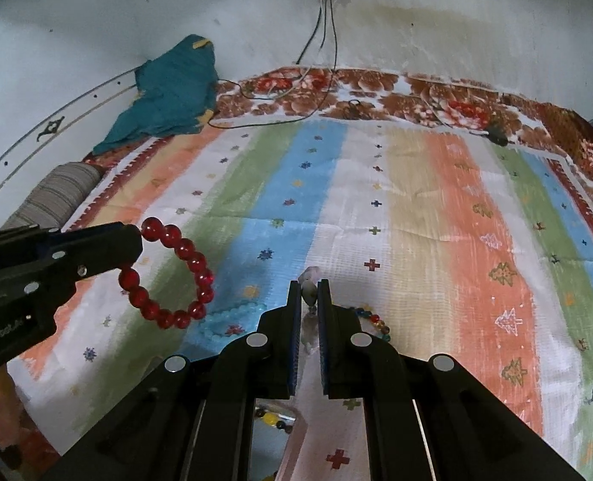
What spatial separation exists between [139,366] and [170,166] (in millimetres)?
483

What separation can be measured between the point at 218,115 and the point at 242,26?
0.425 m

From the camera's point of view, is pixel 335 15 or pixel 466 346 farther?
pixel 335 15

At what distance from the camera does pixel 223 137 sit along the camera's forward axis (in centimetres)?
65.3

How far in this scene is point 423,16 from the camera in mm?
572

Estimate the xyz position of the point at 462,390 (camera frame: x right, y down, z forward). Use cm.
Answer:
(4.4, 4.1, 5.2)

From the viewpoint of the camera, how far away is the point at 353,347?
0.251ft

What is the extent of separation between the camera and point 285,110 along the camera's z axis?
2.420 feet

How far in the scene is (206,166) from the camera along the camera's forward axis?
0.552 metres

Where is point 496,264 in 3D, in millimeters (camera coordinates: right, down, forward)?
(278, 38, 291)

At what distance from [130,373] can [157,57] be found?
133.1 cm

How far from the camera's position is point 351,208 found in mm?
404

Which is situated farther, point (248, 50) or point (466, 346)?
point (248, 50)

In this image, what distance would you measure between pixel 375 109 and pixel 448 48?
416mm

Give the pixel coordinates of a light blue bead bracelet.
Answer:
(232, 318)

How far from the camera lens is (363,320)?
0.903 feet

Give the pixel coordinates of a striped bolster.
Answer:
(56, 196)

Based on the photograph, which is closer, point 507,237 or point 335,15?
point 507,237

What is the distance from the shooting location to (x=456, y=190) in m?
0.410

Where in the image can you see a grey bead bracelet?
(308, 287)
